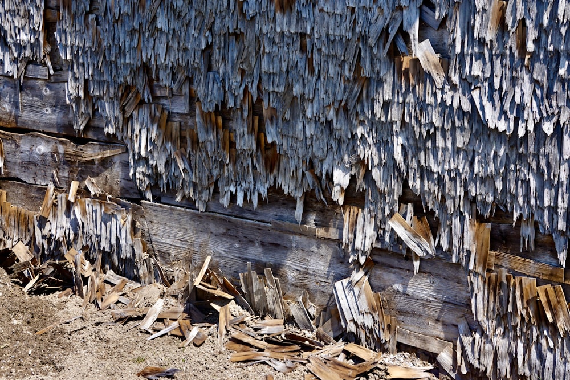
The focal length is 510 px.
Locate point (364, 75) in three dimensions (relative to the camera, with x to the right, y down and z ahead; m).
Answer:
(0.45, -0.65, 2.88)

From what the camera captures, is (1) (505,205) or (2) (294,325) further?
(2) (294,325)

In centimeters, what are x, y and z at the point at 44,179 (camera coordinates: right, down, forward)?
(-192, -8, 409)

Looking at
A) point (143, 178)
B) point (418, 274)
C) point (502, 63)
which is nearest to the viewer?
point (502, 63)

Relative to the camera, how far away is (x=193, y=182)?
359 centimetres

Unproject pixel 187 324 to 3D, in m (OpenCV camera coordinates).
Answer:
(-0.66, 0.91, 3.44)

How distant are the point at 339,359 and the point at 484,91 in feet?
5.79

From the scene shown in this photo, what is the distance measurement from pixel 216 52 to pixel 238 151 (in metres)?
0.65

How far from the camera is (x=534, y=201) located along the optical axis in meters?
2.64

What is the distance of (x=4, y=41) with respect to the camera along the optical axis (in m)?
3.95

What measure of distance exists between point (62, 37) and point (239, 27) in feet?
4.76

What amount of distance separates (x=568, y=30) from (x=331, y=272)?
187 centimetres

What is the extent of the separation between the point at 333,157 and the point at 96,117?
190 cm

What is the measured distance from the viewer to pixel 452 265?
2955 millimetres

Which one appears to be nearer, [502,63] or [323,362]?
[502,63]

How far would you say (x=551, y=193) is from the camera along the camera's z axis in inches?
103

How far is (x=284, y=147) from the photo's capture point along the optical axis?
3.23 m

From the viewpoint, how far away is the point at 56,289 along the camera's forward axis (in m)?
4.00

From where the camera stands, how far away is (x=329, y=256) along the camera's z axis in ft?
10.8

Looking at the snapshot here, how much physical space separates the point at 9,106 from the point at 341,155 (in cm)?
279

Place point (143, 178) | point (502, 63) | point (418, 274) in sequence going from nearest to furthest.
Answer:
point (502, 63) → point (418, 274) → point (143, 178)

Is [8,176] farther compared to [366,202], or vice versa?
[8,176]

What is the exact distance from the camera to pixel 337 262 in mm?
3266
